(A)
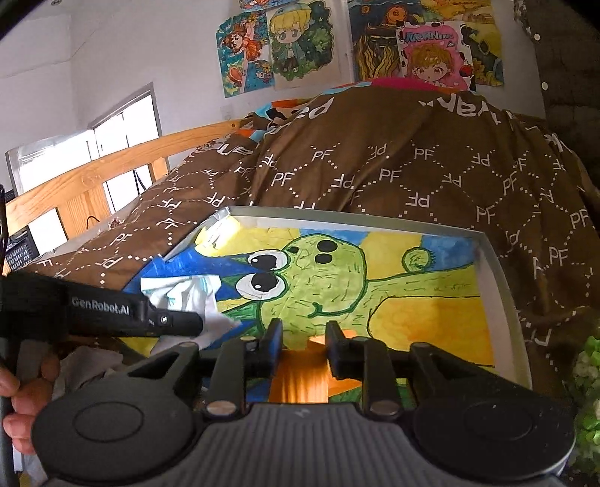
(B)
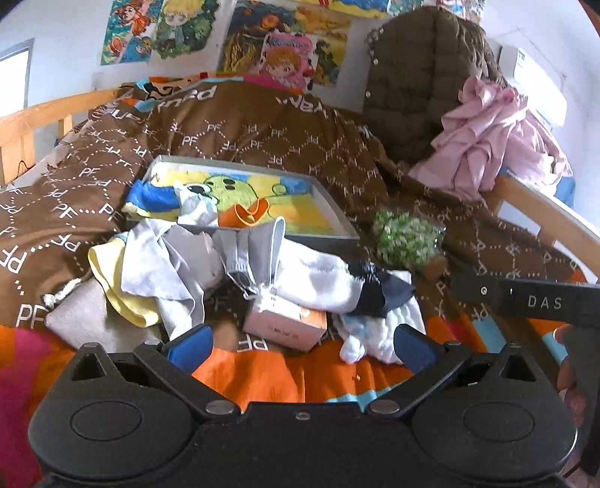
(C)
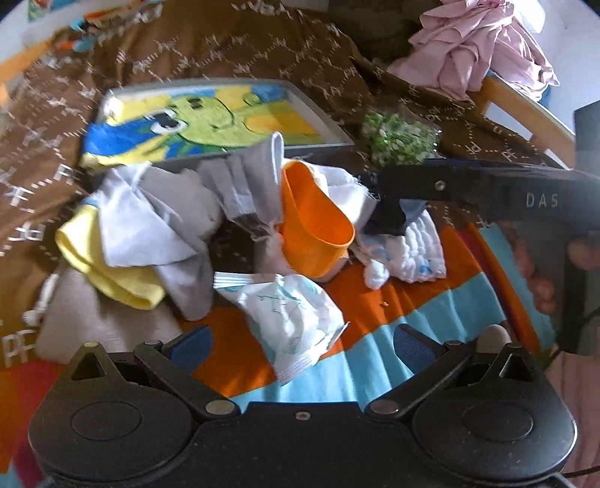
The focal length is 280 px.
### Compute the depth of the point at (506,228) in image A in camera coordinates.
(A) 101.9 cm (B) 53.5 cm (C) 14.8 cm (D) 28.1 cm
D

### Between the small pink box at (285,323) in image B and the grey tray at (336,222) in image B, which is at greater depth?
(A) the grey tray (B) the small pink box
A

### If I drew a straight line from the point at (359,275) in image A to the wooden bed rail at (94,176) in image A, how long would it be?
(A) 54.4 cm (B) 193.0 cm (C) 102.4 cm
A

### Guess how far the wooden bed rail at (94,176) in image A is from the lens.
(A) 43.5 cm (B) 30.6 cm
A

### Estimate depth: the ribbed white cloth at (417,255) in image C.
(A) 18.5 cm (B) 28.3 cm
B

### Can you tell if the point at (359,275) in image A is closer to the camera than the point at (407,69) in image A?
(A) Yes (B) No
A

